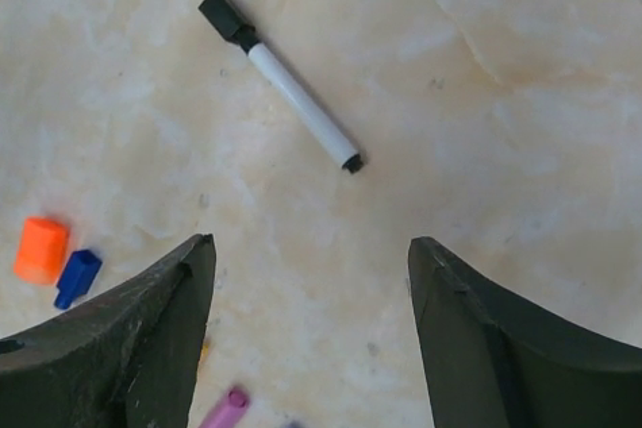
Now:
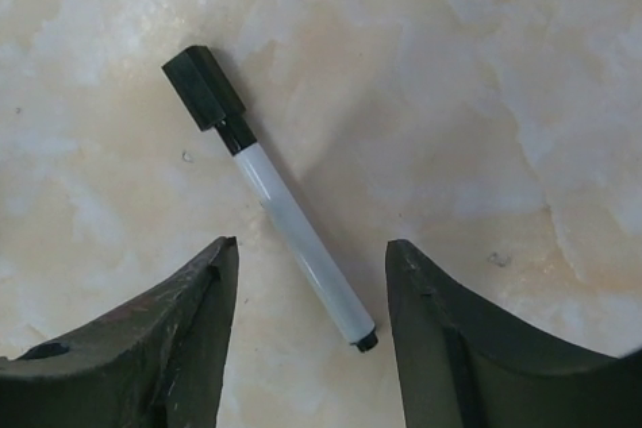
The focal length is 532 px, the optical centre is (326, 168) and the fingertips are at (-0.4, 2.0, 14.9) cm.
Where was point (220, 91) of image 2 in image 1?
[234, 13]
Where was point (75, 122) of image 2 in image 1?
[153, 70]
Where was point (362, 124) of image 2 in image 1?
[329, 17]
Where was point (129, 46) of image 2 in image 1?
[182, 10]
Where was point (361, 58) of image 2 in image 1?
out of view
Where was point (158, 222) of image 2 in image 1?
[210, 123]
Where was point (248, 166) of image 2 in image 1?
[258, 60]
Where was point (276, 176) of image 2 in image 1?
[278, 64]
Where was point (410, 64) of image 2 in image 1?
out of view
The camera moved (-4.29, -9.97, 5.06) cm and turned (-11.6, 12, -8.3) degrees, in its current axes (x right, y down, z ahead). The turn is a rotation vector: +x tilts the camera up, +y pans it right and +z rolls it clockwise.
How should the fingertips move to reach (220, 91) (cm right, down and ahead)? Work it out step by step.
Same point in image 1: (234, 13)
Lens distortion: small
With the camera's turn undone = (234, 13) rotated by (11.6, -12, 8.3) degrees = (135, -150)
Parallax in y = -150 − 91 = -241 px
Pixels from centre = -150 − 168 = -318 px
Depth = (focal length × move down − pixels from centre × move ahead) ÷ parallax = (532 × (-9.97) − (-318) × 5.06) ÷ (-241) = (-5304.04 − (-1609.08)) ÷ (-241) = -3694.96 ÷ (-241) = 15.3 cm
Right of the camera = (x − centre x) × depth ÷ focal length = (220 − 326) × 15.3 ÷ 532 = -3.0 cm
Down from the camera = (y − centre y) × depth ÷ focal length = (91 − 168) × 15.3 ÷ 532 = -2.2 cm
From the fingertips = (right, down, depth) − fingertips = (-3.0, -2.2, 15.3) − (-0.4, 2.0, 14.9) = (-2.6, -4.2, 0.4) cm
Between the fingers? no
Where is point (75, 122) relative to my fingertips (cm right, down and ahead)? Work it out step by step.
Same point in image 1: (153, 70)
Lens distortion: small
With the camera's turn undone = (153, 70) rotated by (11.6, -12, 8.3) degrees = (29, -102)
Parallax in y = -102 − 122 = -224 px
Pixels from centre = -102 − 168 = -270 px
Depth = (focal length × move down − pixels from centre × move ahead) ÷ parallax = (532 × (-9.97) − (-270) × 5.06) ÷ (-224) = (-5304.04 − (-1366.2)) ÷ (-224) = -3937.84 ÷ (-224) = 17.6 cm
Right of the camera ≈ -8.4 cm
Down from the camera ≈ -1.6 cm
From the fingertips = (right, down, depth) − fingertips = (-8.4, -1.6, 17.6) − (-0.4, 2.0, 14.9) = (-8.0, -3.6, 2.7) cm
Between the fingers? no
